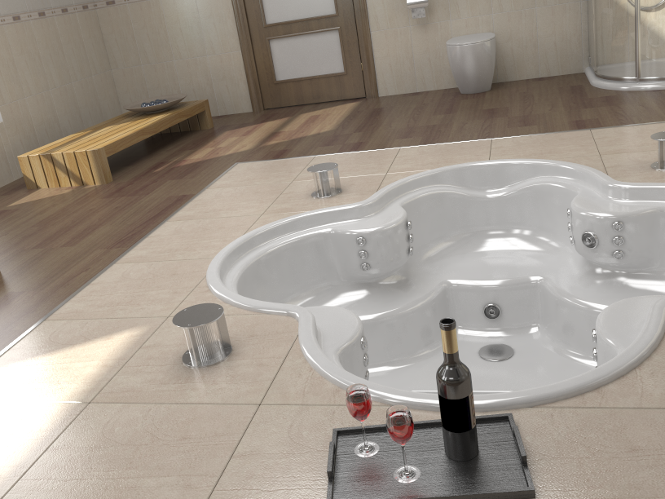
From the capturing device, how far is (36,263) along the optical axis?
3.15 m

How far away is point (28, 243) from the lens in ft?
11.4

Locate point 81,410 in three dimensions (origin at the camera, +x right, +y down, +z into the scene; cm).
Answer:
(-68, 43, 194)

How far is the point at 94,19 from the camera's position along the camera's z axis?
5927 millimetres

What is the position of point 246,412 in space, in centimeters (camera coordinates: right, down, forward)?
(-22, 41, 181)

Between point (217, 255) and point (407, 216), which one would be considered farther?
point (407, 216)

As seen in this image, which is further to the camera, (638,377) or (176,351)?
(176,351)

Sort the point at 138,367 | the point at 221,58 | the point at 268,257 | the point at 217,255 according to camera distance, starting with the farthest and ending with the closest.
the point at 221,58 → the point at 268,257 → the point at 217,255 → the point at 138,367

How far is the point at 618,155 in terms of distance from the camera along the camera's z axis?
331 cm

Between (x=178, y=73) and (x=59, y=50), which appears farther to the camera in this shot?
(x=178, y=73)

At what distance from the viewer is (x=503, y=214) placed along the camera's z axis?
3480 millimetres

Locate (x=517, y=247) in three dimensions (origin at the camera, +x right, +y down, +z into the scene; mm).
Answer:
(874, -10, 3455)

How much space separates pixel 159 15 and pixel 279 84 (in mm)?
1144

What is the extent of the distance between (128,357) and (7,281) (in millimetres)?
1111

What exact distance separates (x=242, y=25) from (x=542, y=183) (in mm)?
3280

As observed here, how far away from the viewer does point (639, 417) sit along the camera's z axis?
5.14 ft

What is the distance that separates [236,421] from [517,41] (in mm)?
4336

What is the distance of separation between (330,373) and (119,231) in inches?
73.3

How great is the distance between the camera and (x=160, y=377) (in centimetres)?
204

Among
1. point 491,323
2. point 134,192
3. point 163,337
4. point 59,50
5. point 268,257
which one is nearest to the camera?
point 163,337

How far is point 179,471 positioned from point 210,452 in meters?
0.09

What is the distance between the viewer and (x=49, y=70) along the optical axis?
5.32m

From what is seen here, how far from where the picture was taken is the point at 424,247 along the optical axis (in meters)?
3.47
